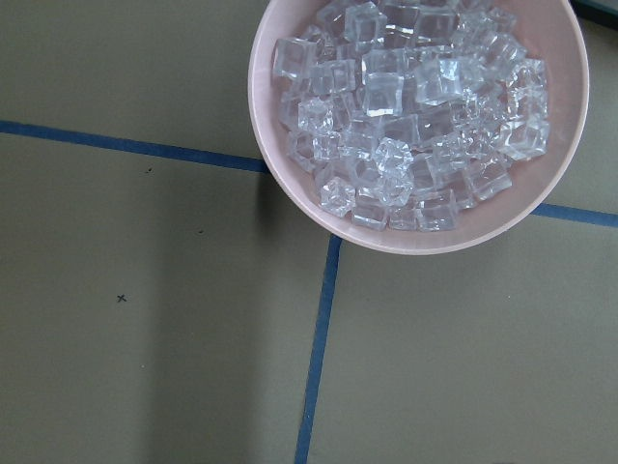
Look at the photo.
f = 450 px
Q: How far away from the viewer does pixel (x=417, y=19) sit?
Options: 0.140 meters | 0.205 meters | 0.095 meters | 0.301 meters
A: 0.301 meters
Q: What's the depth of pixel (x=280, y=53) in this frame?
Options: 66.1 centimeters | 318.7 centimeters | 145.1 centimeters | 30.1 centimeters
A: 30.1 centimeters
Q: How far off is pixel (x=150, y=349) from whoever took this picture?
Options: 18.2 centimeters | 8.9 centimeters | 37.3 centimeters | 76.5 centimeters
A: 37.3 centimeters
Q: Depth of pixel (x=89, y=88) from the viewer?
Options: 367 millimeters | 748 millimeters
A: 367 millimeters
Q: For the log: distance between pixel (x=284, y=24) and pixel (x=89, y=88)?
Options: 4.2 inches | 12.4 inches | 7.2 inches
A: 7.2 inches
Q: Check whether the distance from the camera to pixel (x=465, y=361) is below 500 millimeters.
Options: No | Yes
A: Yes
